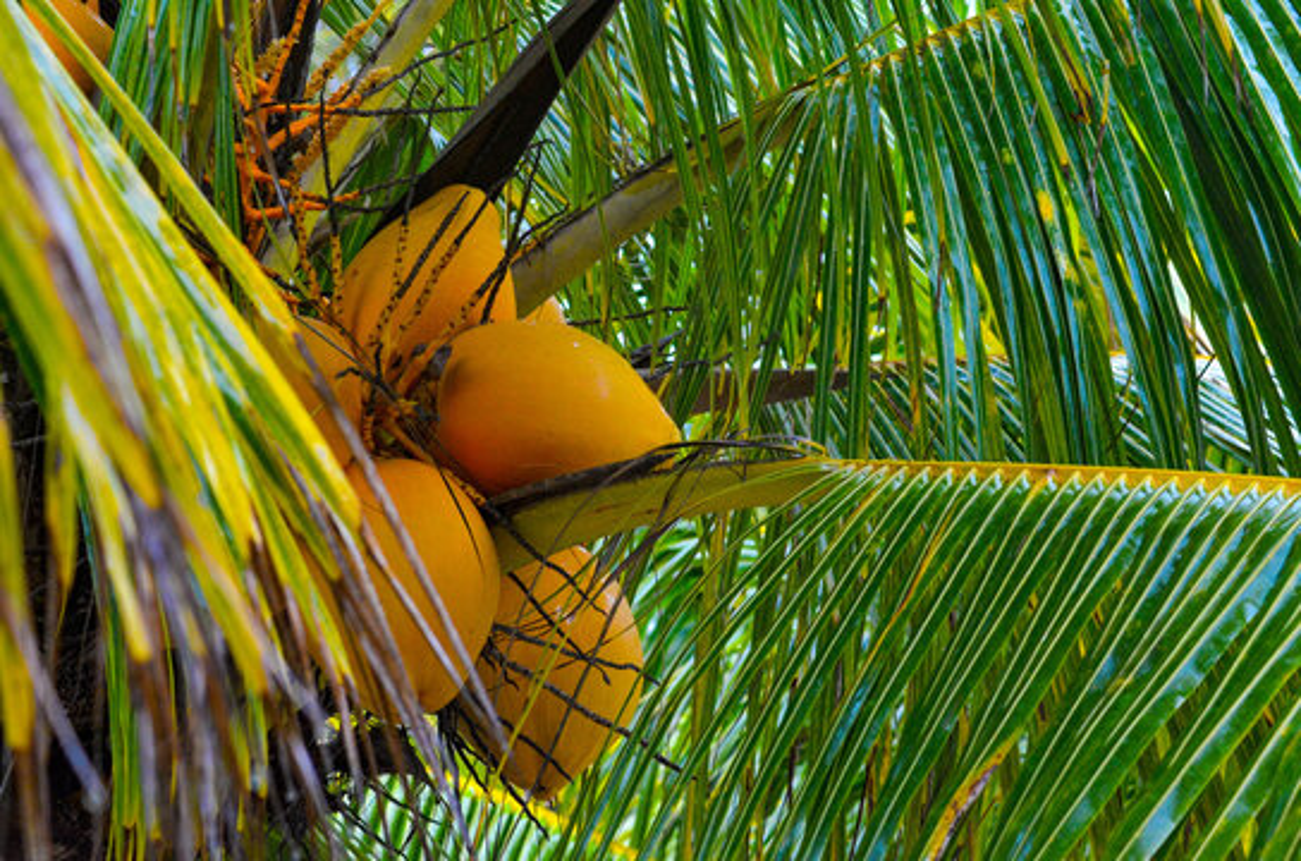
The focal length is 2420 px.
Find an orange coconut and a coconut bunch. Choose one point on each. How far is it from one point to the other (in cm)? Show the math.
Orange coconut: pixel (443, 565), depth ≈ 202.8 cm
Coconut bunch: pixel (472, 450), depth ≈ 214.6 cm
Offset across the image ≈ 9.7 cm
Depth offset = 214.6 - 202.8 = 11.8 cm
Total distance = √(offset across the image² + depth offset²) = √(9.7² + 11.8²) = 15.3 cm
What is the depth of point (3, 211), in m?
1.108
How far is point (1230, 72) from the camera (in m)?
2.106
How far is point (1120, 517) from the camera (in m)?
1.851
